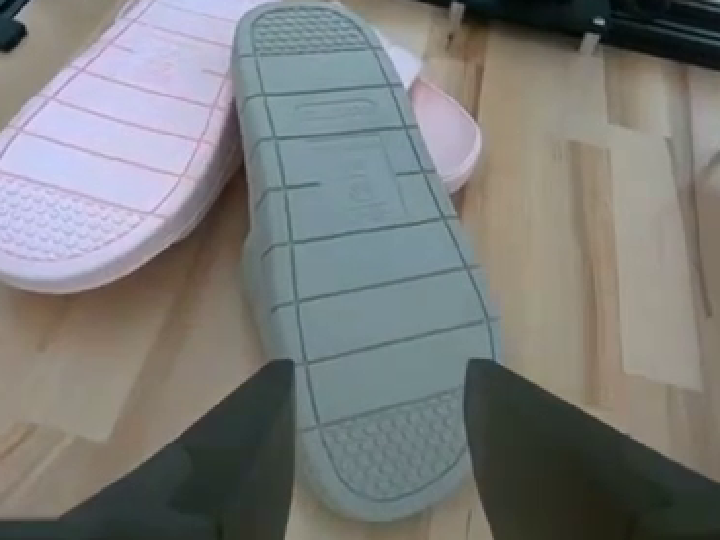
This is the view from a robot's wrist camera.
Seen from the camera, the pink slide at (110, 133) lies at a depth of 30.3cm.
Out of the spot at pixel (640, 332) and the spot at pixel (373, 297), closest to the camera is the spot at pixel (373, 297).
Looking at the spot at pixel (2, 135) and the spot at pixel (676, 145), what sits nearer the lens is the spot at pixel (2, 135).
The camera's distance to the spot at pixel (654, 160) comes out to 44.0cm.
